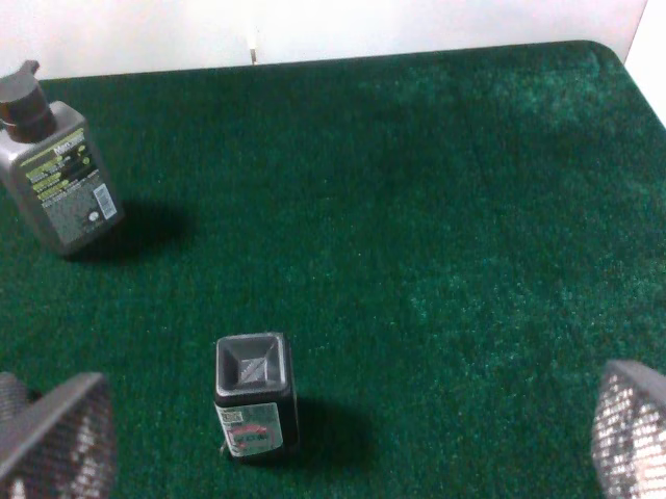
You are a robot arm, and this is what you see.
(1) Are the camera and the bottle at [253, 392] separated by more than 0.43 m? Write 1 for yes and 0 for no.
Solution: 0
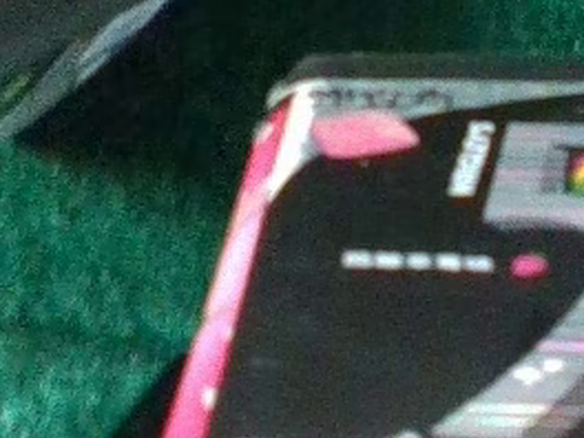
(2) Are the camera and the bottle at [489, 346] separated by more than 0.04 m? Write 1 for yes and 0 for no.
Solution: 1
